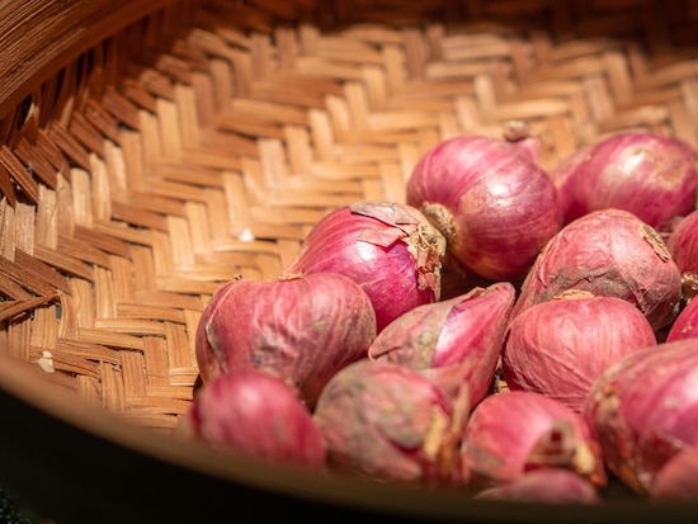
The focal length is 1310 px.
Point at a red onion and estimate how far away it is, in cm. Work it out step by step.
Position in the image: (286, 329)
Endpoints: (196, 336), (375, 321)
Span in the image = sqrt((375 - 196)^2 + (336 - 321)^2) = 180 px
Physical span ≈ 3.5 cm
Distance = focal length * physical span / span in the image = 1310 * 3.5 / 180 = 25.5 cm
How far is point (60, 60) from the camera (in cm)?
30.5
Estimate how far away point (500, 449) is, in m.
0.23
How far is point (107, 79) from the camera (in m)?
0.33
